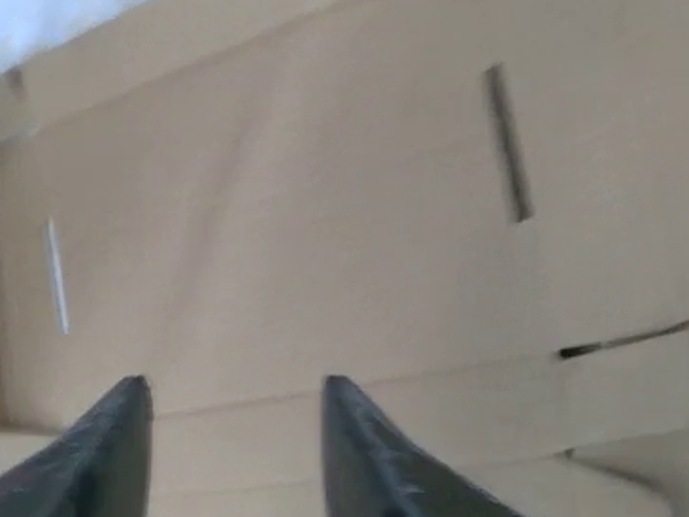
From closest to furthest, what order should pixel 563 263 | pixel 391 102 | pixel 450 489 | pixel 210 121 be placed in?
pixel 450 489 → pixel 563 263 → pixel 391 102 → pixel 210 121

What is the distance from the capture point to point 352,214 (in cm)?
30.1

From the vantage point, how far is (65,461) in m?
0.096

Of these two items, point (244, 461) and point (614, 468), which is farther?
point (244, 461)

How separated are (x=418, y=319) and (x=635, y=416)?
0.079 metres

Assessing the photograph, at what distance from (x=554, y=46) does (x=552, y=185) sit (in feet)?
0.146

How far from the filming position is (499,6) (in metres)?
0.278

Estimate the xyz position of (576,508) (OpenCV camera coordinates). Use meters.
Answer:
(0.067, 0.073, 0.243)

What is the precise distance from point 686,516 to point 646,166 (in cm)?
9.8

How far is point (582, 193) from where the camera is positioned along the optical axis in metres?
0.258

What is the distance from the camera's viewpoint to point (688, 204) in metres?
0.239

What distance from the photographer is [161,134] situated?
328 millimetres

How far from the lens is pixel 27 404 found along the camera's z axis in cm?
34.1

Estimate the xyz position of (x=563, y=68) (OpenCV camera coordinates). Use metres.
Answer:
(0.068, -0.059, 0.265)

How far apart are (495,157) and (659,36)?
0.196ft

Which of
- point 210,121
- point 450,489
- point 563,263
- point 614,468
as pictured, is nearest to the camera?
point 450,489

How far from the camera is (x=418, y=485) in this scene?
0.308 ft

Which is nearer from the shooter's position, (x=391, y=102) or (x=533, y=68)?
(x=533, y=68)

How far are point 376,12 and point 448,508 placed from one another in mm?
241

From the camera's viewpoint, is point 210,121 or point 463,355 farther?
point 210,121

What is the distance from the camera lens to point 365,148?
11.84 inches

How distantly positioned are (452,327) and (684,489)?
3.38 inches

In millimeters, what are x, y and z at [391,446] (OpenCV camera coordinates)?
(6, 25, 107)
